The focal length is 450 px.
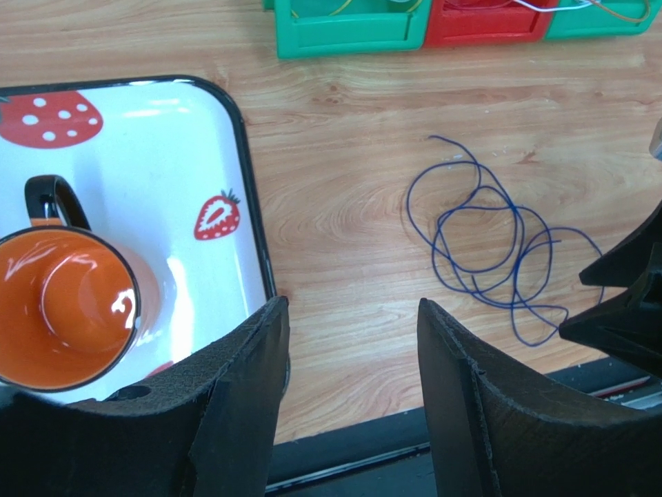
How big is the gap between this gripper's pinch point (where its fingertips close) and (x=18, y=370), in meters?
0.211

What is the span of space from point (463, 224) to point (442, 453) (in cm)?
31.7

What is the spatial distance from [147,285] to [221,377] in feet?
0.818

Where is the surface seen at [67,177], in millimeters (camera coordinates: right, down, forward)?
(-188, -51, 330)

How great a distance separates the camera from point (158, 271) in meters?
0.339

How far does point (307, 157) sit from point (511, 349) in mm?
252

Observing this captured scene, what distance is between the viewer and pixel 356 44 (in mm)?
351

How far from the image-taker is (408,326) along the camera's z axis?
1.254 feet

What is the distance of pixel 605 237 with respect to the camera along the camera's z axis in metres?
0.430

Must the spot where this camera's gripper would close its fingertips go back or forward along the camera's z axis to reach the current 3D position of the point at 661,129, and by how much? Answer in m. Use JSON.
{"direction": "forward", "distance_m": 0.073}

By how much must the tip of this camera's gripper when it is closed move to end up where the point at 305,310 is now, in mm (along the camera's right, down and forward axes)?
(-27, 30, 215)

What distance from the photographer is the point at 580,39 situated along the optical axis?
0.436 meters

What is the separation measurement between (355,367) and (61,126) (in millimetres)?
287

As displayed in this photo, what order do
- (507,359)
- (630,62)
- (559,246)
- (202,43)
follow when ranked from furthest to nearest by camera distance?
1. (630,62)
2. (559,246)
3. (202,43)
4. (507,359)

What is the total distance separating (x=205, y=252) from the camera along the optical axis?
0.347 m

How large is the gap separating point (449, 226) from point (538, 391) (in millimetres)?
333

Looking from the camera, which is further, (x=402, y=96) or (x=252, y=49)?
(x=402, y=96)

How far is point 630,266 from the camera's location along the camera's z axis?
1.063 feet

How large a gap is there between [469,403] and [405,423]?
0.326 meters

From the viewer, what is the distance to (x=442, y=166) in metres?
0.396

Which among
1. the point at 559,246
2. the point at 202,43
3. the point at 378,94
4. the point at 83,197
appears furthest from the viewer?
the point at 559,246

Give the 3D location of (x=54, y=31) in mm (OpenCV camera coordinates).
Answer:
(-201, -158, 336)

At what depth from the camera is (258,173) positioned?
0.362 m

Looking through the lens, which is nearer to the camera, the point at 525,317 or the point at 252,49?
the point at 252,49

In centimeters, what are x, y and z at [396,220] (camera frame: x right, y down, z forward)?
(5.7, -2.4, 38.4)

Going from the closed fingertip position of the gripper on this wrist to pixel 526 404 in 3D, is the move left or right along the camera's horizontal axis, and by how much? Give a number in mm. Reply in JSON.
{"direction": "right", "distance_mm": 21}

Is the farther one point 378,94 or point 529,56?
point 529,56
